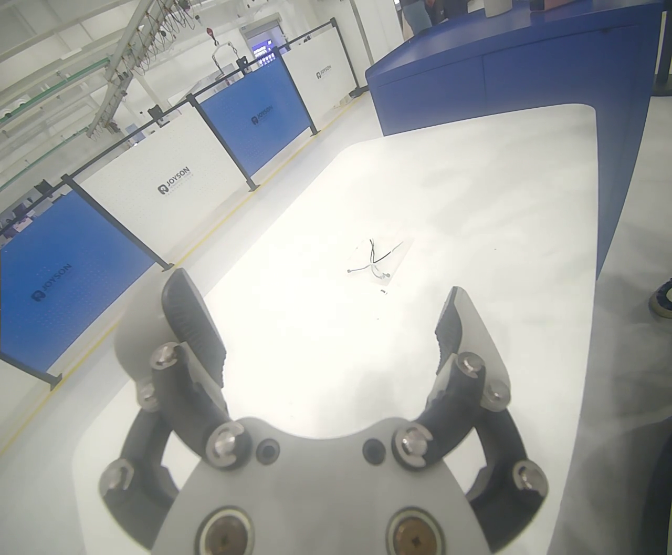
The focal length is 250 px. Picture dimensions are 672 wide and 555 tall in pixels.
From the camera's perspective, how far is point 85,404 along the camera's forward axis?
174.6 cm

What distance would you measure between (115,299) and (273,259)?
9.183 ft

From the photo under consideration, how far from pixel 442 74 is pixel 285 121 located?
339.6 cm

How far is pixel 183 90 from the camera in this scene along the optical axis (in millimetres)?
4357

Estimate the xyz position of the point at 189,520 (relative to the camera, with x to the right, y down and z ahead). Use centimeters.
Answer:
(-2.8, 4.9, 4.7)

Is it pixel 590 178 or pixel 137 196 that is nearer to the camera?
pixel 590 178

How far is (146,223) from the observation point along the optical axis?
8.303 feet

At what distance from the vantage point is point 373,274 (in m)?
0.377

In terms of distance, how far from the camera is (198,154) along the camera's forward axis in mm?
2743

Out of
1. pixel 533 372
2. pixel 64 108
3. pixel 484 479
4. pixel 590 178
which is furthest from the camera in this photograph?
pixel 64 108

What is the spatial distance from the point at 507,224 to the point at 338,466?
0.378 m

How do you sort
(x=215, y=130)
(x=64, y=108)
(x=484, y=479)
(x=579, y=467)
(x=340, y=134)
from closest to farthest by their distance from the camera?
1. (x=484, y=479)
2. (x=579, y=467)
3. (x=215, y=130)
4. (x=340, y=134)
5. (x=64, y=108)

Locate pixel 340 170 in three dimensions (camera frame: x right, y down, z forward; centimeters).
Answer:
(3.9, -29.5, 68.8)

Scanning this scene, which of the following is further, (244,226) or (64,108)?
(64,108)

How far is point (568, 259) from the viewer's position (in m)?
0.260

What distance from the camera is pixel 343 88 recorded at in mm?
4037

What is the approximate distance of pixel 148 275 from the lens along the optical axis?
263.4 centimetres

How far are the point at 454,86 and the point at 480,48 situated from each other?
93 millimetres

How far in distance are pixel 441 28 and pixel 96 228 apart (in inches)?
115.11

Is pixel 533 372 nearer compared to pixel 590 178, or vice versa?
pixel 533 372

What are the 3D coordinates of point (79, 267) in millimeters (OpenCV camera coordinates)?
(-2265, -88, 2178)

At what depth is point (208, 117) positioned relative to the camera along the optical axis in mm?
2729

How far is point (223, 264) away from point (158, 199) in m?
1.117
